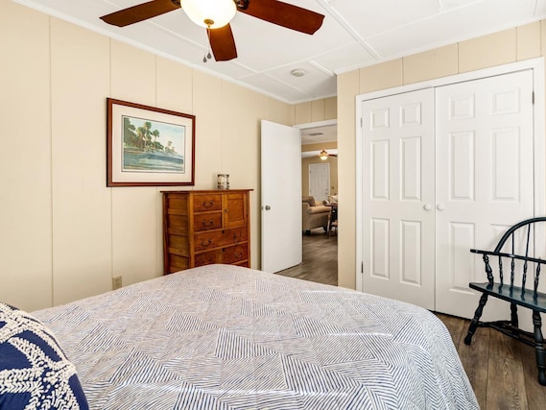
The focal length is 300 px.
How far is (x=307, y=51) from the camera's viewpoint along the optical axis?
286 centimetres

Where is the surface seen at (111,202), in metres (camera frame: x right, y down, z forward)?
(-1.38, -0.02, 2.66)

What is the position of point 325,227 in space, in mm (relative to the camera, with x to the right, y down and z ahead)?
(1401, 582, 8004)

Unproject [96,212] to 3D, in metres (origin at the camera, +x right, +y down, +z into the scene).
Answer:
(-1.45, 0.06, 2.55)

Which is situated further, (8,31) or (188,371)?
(8,31)

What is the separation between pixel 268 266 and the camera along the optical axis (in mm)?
4028

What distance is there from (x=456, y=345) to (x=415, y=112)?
6.58 feet

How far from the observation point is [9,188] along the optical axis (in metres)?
2.11

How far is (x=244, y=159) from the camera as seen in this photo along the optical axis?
3.92 metres

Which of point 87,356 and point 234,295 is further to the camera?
point 234,295

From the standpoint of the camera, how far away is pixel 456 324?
101 inches

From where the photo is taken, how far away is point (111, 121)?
260 centimetres

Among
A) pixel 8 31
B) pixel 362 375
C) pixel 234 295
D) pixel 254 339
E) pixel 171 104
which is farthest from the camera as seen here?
pixel 171 104

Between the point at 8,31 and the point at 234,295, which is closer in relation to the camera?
the point at 234,295

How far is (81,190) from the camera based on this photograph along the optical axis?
8.06 ft

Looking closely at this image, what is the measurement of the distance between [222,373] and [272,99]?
13.1 feet

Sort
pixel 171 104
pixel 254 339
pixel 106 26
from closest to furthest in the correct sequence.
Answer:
pixel 254 339, pixel 106 26, pixel 171 104

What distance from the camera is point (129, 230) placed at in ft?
9.13

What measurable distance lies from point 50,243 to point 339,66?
305 cm

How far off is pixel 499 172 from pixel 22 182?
141 inches

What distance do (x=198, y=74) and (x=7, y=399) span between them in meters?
3.37

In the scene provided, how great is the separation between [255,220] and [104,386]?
329cm

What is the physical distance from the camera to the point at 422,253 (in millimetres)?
2840
